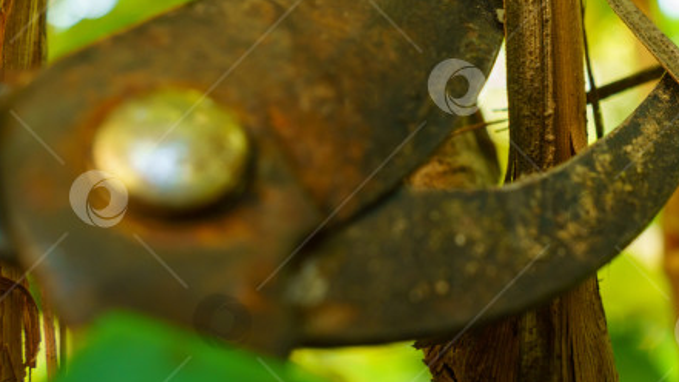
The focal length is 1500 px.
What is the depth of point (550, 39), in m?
0.187
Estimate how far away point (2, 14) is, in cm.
20.1
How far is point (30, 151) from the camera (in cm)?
15.6
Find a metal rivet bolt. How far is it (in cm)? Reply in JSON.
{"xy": [173, 148], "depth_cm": 15.5}
